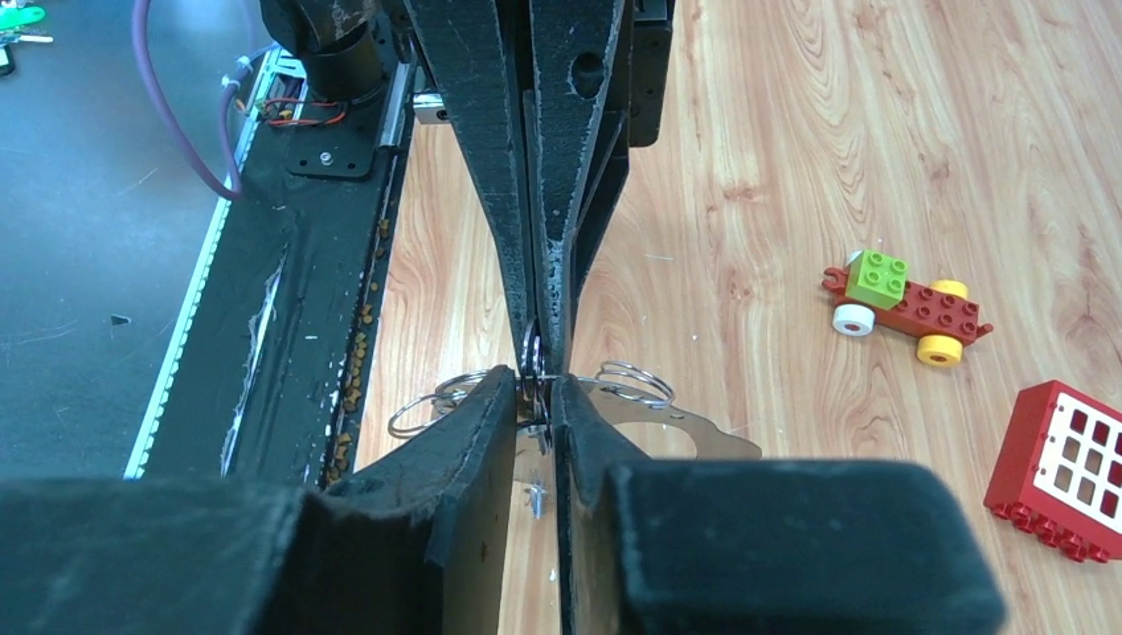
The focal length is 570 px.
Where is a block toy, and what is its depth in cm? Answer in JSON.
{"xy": [1053, 492], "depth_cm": 35.7}
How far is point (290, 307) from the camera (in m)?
0.425
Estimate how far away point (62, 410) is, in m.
0.390
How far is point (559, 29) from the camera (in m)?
0.116
